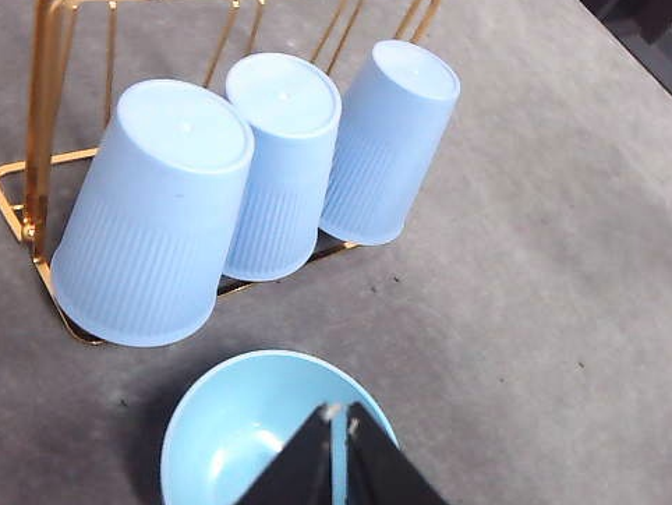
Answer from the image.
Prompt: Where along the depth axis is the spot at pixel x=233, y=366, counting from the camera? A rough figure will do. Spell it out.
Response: twelve inches

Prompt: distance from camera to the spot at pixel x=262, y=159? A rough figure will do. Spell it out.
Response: twelve inches

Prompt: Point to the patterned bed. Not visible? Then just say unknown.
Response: unknown

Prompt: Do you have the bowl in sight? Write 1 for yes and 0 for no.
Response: 1

